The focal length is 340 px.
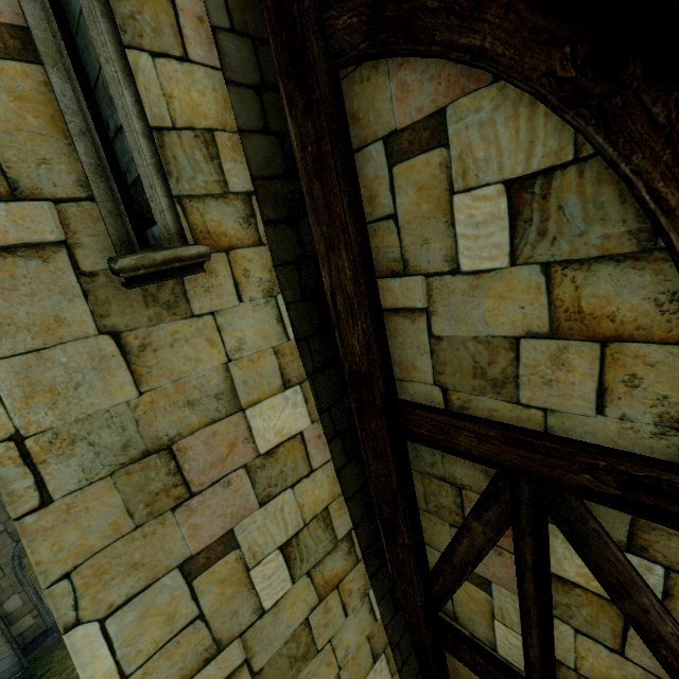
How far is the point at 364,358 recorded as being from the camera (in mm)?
2553

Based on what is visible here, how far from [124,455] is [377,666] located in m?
3.25

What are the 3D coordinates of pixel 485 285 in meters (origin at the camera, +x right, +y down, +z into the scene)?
(0.82, -0.30, 1.91)

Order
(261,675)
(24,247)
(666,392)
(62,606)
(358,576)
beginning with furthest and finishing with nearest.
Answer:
1. (358,576)
2. (261,675)
3. (62,606)
4. (24,247)
5. (666,392)

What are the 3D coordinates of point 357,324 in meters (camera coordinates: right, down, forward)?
(0.13, -0.11, 2.48)

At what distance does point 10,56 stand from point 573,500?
3.62m

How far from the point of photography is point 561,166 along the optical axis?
4.89 feet

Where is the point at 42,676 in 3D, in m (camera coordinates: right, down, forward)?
(-9.80, 11.13, 11.22)

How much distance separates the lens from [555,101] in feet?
4.55

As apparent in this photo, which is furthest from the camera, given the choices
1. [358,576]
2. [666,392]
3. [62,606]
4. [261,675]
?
[358,576]

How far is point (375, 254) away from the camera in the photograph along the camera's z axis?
7.84 ft

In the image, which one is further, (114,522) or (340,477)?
(340,477)

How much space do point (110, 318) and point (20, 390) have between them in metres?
0.51

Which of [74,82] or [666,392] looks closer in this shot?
[666,392]

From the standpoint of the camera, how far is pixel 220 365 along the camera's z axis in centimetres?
227

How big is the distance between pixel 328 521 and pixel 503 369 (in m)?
1.94

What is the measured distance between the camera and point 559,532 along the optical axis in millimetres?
2113

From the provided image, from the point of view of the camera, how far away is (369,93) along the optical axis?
6.58 ft

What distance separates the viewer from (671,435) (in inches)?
60.8

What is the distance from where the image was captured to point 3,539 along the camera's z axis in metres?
12.0

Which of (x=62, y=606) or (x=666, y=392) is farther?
(x=62, y=606)

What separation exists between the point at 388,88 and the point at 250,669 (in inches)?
153

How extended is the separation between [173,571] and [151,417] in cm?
96
